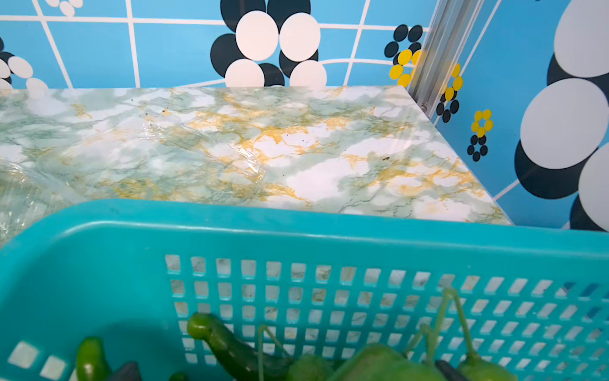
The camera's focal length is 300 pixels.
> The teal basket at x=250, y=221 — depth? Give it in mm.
109 mm
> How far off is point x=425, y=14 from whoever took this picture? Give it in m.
0.444 m
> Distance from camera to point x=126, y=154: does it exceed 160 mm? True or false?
true
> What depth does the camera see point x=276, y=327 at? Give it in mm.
136 mm
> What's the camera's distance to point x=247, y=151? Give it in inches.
12.4 in
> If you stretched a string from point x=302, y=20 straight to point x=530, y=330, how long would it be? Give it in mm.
392 mm
